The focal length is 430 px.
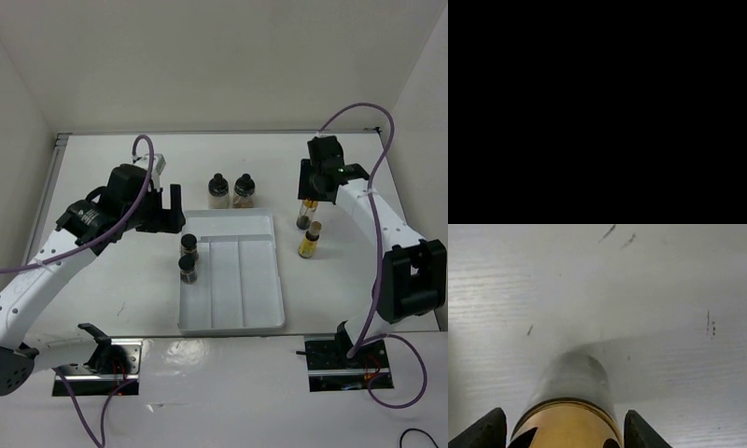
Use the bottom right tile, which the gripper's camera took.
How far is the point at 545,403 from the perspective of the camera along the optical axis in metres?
0.154

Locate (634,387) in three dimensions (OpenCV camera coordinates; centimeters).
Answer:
(2.5, 3.5, 28.7)

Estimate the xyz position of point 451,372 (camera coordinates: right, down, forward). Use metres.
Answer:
(-0.097, 0.024, 0.281)

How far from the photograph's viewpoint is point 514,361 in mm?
282

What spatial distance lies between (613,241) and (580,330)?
6.0 centimetres

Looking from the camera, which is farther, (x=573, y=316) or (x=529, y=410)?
(x=573, y=316)

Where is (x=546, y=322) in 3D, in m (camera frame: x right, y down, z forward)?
(-0.033, -0.008, 0.279)

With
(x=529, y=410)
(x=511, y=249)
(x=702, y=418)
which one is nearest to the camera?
(x=529, y=410)

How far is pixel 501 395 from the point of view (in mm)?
285

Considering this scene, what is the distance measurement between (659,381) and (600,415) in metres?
0.142

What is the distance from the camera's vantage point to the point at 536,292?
27.6 centimetres

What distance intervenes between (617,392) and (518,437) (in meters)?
0.162

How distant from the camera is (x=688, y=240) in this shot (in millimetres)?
276

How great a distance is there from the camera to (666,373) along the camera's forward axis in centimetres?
28.7

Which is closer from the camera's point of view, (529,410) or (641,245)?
(529,410)

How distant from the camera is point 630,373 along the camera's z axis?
28.6cm

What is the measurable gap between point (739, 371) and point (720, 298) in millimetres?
51

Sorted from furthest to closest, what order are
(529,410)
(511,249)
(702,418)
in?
(702,418) > (511,249) > (529,410)

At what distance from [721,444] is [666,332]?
3.45 inches

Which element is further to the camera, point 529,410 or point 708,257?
point 708,257

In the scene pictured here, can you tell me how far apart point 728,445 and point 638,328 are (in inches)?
4.08

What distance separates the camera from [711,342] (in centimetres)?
28.5

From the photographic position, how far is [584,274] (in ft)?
0.905
